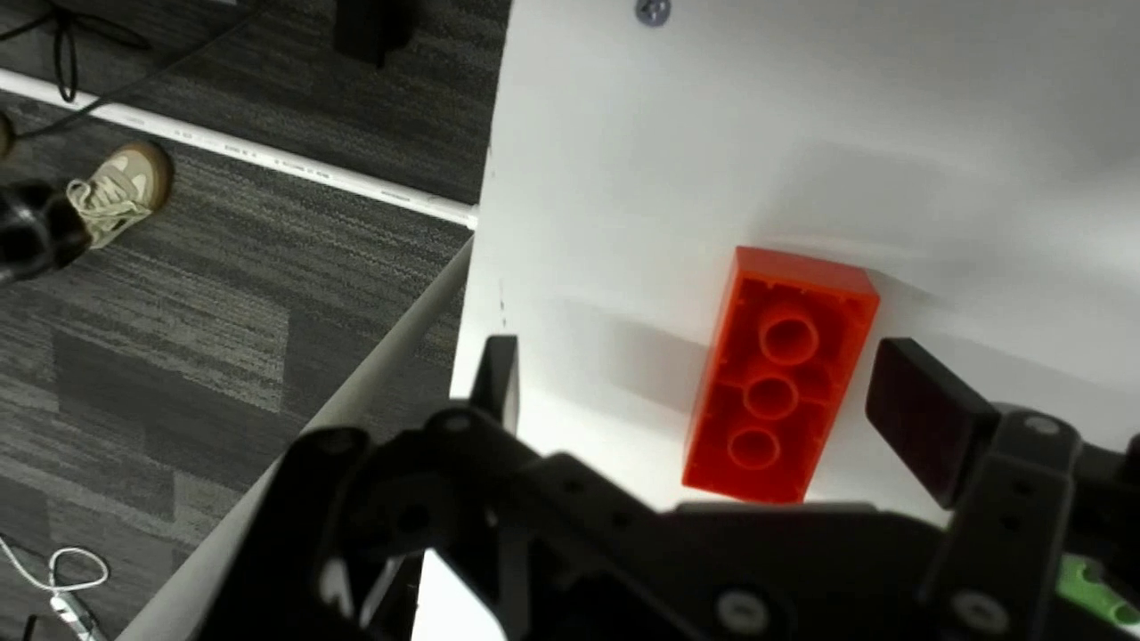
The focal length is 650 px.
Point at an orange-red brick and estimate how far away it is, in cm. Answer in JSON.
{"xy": [775, 391], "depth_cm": 17.4}
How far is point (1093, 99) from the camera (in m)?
0.149
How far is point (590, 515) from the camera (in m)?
0.085
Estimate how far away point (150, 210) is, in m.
1.086
